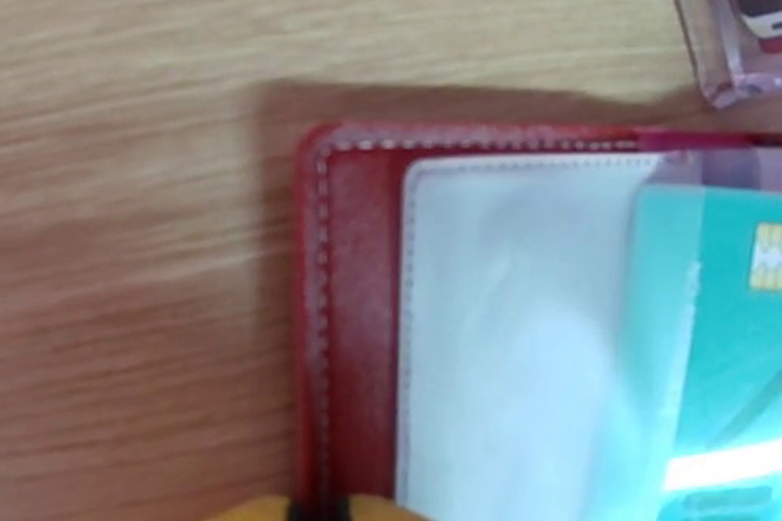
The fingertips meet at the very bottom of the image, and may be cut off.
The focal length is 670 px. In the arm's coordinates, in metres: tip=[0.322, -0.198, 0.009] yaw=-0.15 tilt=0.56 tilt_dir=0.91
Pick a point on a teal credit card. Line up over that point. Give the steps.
Teal credit card: at (746, 273)
Going straight down, the gripper lands at: (317, 506)
Gap right in the picture ≈ 0.066 m
Gap up in the picture ≈ 0.035 m
Picture right, in the arm's axes = (cos(yaw), sin(yaw)) = (cos(-0.15), sin(-0.15)) = (0.989, -0.149)
Picture up, in the arm's axes = (-sin(yaw), cos(yaw)) = (0.149, 0.989)
Move = gap right × picture right + gap up × picture up = 0.066 × (0.989, -0.149) + 0.035 × (0.149, 0.989) = (0.070, 0.025) m
Goal = tip + move = (0.322, -0.198) + (0.070, 0.025) = (0.392, -0.173) m
Distance to move = √(0.070² + 0.025²) = 0.074 m
Already lined up (within 0.02 m)? 0.074 ≥ 0.02, so no
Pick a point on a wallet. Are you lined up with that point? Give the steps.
Wallet: at (450, 243)
Going straight down, the gripper lands at: (317, 506)
Gap right in the picture ≈ 0.017 m
Gap up in the picture ≈ 0.042 m
Picture right, in the arm's axes = (cos(yaw), sin(yaw)) = (cos(-0.15), sin(-0.15)) = (0.989, -0.149)
Picture up, in the arm's axes = (-sin(yaw), cos(yaw)) = (0.149, 0.989)
Move = gap right × picture right + gap up × picture up = 0.017 × (0.989, -0.149) + 0.042 × (0.149, 0.989) = (0.023, 0.039) m
Goal = tip + move = (0.322, -0.198) + (0.023, 0.039) = (0.345, -0.159) m
Distance to move = √(0.023² + 0.039²) = 0.045 m
Lined up (within 0.02 m)? 0.045 ≥ 0.02, so no
